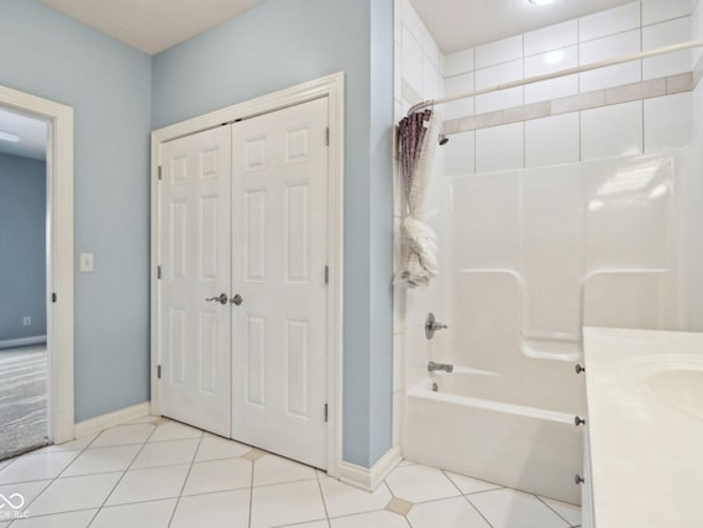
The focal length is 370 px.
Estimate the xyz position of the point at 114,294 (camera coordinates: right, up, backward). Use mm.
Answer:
(-1514, -197, -2473)

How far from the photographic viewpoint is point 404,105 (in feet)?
6.67

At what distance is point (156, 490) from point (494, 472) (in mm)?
1524

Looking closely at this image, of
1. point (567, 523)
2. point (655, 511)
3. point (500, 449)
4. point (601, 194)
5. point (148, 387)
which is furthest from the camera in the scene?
point (148, 387)

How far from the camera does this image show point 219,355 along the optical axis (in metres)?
2.26

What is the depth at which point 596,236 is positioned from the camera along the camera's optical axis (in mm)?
2035

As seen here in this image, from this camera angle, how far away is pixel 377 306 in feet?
5.82

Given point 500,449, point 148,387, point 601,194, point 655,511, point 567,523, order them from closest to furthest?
point 655,511, point 567,523, point 500,449, point 601,194, point 148,387

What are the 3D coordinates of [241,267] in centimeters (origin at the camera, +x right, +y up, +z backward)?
(-62, -2, -215)

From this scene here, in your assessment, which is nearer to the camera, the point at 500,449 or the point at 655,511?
the point at 655,511

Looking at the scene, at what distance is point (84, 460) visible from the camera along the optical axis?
6.54 ft

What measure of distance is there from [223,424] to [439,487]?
1272 mm

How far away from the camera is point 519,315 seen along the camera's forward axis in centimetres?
223

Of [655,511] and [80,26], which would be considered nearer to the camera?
[655,511]

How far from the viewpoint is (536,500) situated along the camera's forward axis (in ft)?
5.12

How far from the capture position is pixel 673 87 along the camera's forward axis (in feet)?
6.54

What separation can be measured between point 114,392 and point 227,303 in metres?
1.01

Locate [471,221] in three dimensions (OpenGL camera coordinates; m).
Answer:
(0.78, 0.27, -2.39)

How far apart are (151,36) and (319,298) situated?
6.72ft

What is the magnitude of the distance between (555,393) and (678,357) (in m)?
1.36

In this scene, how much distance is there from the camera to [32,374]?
11.9ft

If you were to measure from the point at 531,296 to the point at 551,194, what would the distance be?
0.61 metres

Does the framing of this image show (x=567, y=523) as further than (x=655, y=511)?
Yes
